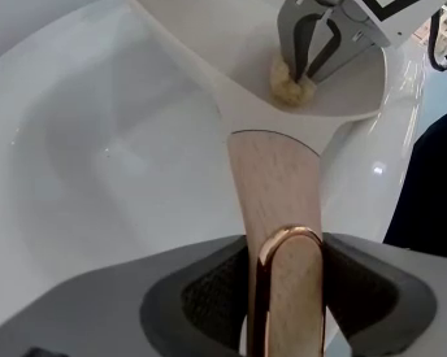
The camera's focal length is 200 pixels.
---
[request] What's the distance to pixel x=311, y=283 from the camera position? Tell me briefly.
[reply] The distance between the lens and pixel x=311, y=283 is 3.1 inches.
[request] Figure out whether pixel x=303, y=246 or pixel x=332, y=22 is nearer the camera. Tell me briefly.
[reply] Checking pixel x=332, y=22 against pixel x=303, y=246, the one with less depth is pixel x=303, y=246.
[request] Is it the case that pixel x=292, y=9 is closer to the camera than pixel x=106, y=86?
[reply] yes
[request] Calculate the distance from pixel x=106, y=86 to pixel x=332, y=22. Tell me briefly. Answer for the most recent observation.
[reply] Between pixel x=106, y=86 and pixel x=332, y=22, the distance is 9.5 inches.
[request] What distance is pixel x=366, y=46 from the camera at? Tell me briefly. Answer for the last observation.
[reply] Measured from the camera, pixel x=366, y=46 is 4.8 inches away.
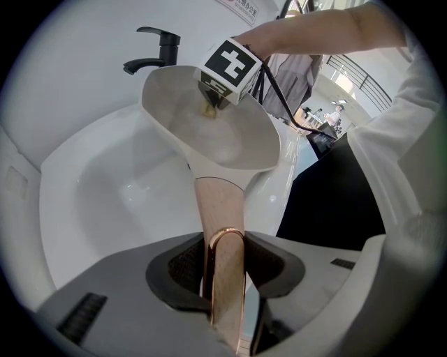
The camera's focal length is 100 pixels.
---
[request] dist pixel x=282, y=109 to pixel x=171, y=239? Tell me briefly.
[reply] From pixel x=282, y=109 to pixel x=171, y=239 it is 38.1 inches.
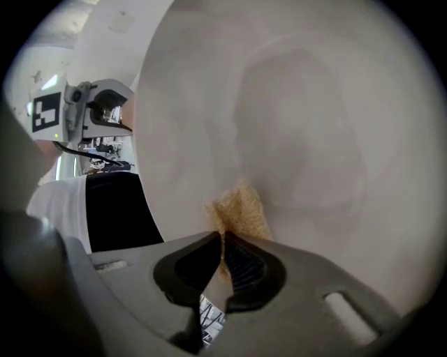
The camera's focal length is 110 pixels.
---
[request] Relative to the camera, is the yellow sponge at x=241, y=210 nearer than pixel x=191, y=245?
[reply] no
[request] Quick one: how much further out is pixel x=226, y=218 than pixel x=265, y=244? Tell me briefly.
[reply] The extra depth of pixel x=226, y=218 over pixel x=265, y=244 is 1.6 inches.
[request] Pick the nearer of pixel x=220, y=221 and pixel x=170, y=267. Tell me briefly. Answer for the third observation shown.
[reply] Of the two, pixel x=220, y=221 and pixel x=170, y=267, the one nearest the camera is pixel x=170, y=267.
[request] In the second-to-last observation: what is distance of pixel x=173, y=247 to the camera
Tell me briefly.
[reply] Pixel x=173, y=247 has a depth from the camera of 2.2 inches.
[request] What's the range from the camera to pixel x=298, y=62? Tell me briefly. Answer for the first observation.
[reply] Pixel x=298, y=62 has a depth from the camera of 7.2 inches.
